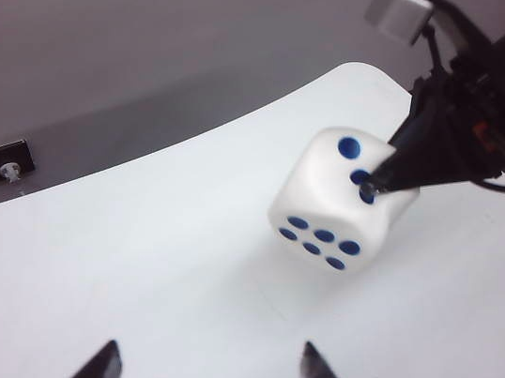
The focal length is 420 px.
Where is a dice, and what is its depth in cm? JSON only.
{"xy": [332, 208], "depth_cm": 27.2}
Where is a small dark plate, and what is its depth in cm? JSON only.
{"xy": [5, 159], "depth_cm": 79.3}
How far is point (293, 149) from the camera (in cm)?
52.7
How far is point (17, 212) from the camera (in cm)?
41.1
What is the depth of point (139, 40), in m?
0.775
